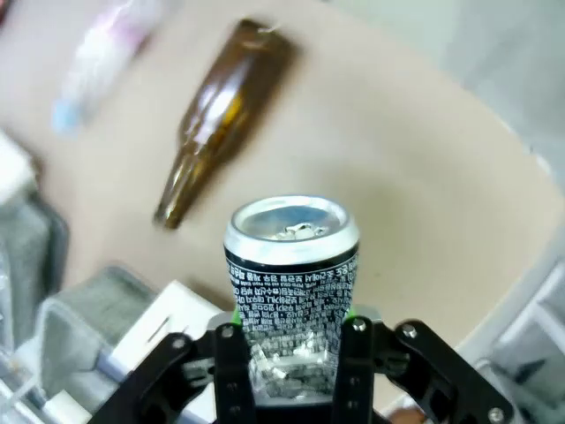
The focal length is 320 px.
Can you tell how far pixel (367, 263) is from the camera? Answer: In camera coordinates, pixel (367, 263) has a depth of 8.9 inches.
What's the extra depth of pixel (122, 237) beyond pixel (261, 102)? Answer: The distance from the camera to pixel (122, 237) exceeds that to pixel (261, 102) by 2.6 inches.
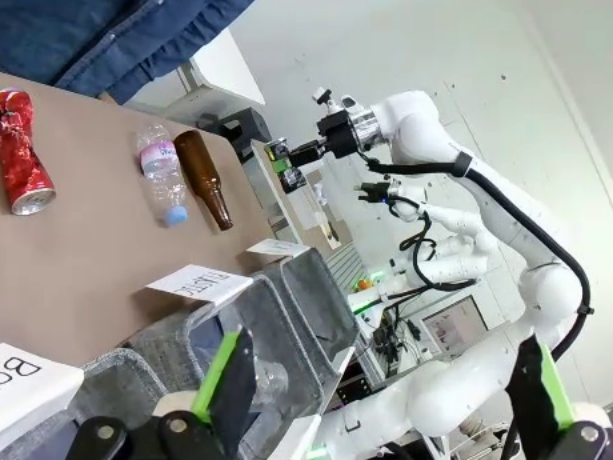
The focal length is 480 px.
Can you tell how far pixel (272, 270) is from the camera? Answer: In camera coordinates, pixel (272, 270) has a depth of 31.3 inches.
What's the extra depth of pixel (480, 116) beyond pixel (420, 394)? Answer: The distance from the camera to pixel (480, 116) exceeds that to pixel (420, 394) by 97.3 inches.
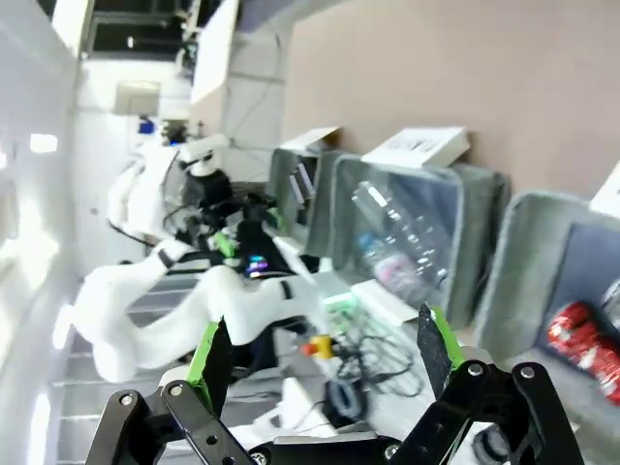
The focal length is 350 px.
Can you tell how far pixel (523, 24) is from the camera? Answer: In camera coordinates, pixel (523, 24) has a depth of 12.3 inches.
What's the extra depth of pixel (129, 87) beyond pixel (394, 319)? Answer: The distance from the camera to pixel (129, 87) exceeds that to pixel (394, 319) by 145.8 inches.
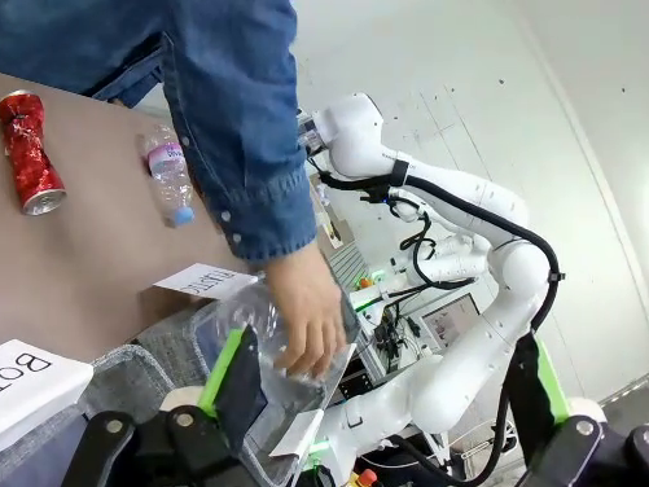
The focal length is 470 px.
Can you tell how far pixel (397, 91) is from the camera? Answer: In camera coordinates, pixel (397, 91) has a depth of 137.7 inches.
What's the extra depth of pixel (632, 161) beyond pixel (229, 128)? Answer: The distance from the camera to pixel (632, 161) exceeds that to pixel (229, 128) by 86.4 inches.
